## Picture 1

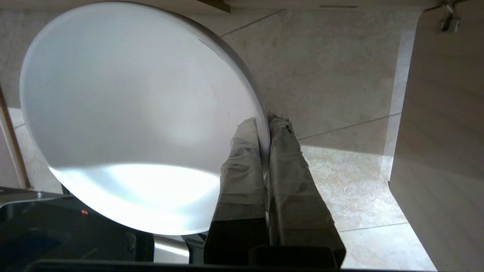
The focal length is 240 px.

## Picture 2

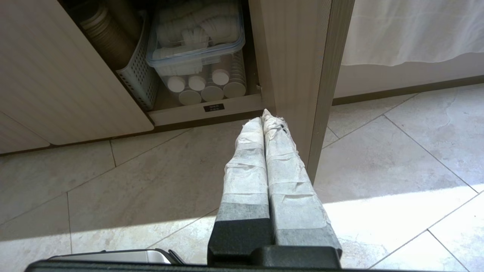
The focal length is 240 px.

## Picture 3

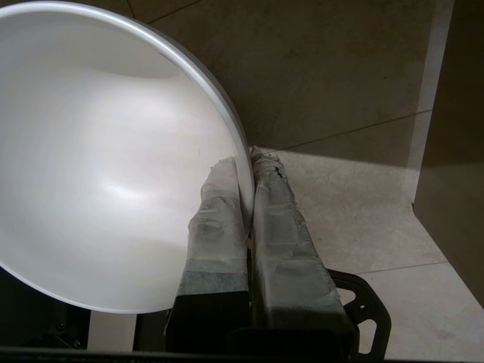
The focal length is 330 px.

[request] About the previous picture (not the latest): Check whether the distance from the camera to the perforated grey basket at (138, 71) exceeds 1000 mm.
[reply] No.
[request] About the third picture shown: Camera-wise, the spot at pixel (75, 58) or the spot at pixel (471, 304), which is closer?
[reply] spot at pixel (75, 58)
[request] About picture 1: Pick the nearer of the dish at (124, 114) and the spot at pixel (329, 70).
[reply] dish at (124, 114)
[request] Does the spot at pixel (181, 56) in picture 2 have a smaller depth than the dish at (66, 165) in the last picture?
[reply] No.
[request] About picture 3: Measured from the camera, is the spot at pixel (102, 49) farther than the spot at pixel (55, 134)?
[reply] No.
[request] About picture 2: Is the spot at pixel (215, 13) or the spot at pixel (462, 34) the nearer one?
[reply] spot at pixel (462, 34)
